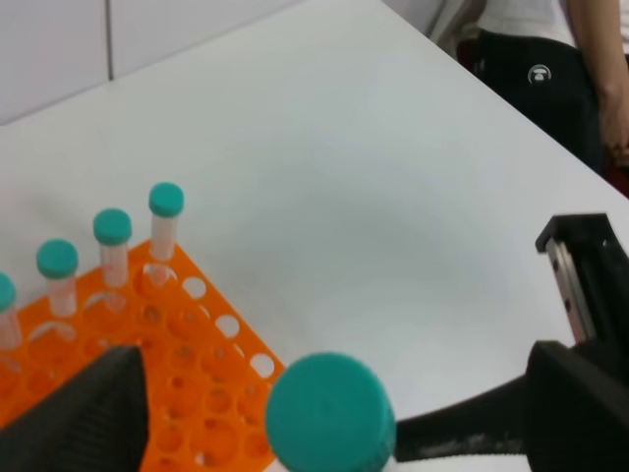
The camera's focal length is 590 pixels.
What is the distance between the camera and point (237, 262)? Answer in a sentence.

From where the picture was taken, point (237, 262) is about 44.9 cm away.

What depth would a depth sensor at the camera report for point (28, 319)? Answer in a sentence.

Looking through the camera, point (28, 319) is about 35.1 cm away.

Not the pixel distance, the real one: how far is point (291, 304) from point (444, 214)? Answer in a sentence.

The vector from point (291, 304) to point (444, 214) has a length of 17.0 cm.

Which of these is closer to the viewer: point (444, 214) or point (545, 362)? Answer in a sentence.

Of point (444, 214) and point (545, 362), nearest the camera position is point (545, 362).

